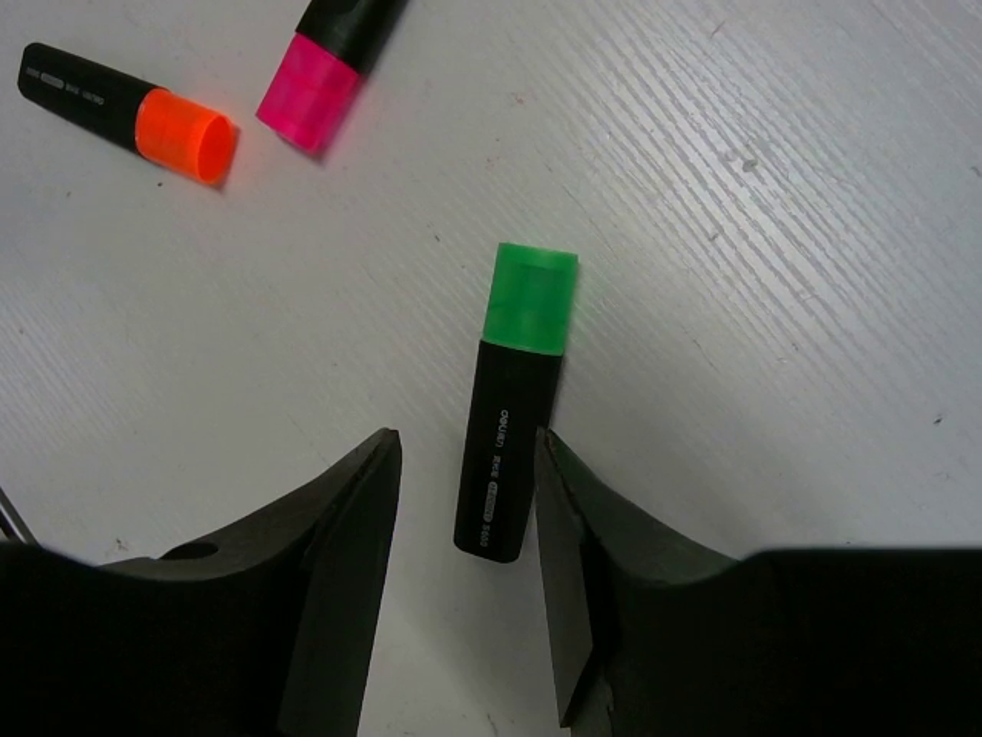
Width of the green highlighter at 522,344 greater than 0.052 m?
no

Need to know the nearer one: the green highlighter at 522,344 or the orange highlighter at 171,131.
the green highlighter

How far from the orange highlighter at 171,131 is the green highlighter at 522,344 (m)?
roughly 0.154 m

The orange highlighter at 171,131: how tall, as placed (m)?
roughly 0.017 m

